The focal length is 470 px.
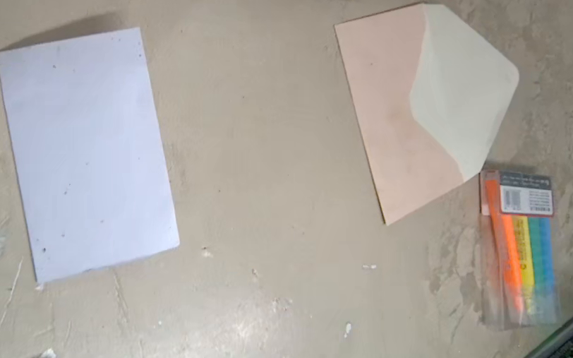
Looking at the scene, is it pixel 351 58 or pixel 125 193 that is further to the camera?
pixel 351 58

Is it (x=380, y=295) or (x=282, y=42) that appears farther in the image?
(x=380, y=295)

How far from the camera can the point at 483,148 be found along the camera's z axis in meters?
0.503

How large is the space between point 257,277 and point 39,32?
21.0cm

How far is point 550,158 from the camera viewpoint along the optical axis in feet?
1.903

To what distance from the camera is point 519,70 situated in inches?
21.71

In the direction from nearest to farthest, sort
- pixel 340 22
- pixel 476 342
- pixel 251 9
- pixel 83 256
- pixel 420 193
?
1. pixel 83 256
2. pixel 251 9
3. pixel 340 22
4. pixel 420 193
5. pixel 476 342

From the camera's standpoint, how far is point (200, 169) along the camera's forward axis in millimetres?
318

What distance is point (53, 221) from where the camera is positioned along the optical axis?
0.254 meters

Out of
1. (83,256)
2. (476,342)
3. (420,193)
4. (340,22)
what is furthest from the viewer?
(476,342)

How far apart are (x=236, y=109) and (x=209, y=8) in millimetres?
69

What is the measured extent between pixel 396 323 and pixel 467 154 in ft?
0.551

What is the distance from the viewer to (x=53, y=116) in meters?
0.252

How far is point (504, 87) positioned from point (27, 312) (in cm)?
48.1

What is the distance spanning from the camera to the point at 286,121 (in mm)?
363

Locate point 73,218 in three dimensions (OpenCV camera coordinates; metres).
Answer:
(-0.124, 0.021, 0.259)

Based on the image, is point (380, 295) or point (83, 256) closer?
point (83, 256)

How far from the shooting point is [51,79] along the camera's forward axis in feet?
0.824

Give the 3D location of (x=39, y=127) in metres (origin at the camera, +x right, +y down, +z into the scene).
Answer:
(-0.142, -0.027, 0.249)

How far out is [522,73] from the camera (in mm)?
556

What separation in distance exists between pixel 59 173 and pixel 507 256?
41.8cm

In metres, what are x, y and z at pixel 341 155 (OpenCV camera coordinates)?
(0.040, -0.019, 0.394)

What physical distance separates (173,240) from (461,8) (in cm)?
36.9
